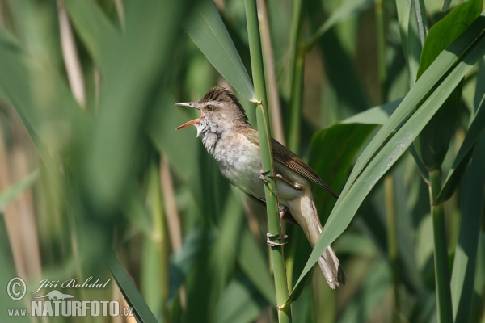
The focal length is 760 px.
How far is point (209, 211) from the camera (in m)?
0.478
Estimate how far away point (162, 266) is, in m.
0.541
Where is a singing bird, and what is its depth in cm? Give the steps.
Location: (250, 174)
Edges: (200, 98), (344, 283)
Apparent size = sqrt((344 - 200)^2 + (283 - 98)^2) = 234 px
Real size ≈ 16.6 cm
Depth = focal length * real size / apparent size = 760 * 16.6 / 234 = 53.9 cm
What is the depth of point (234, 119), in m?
0.558
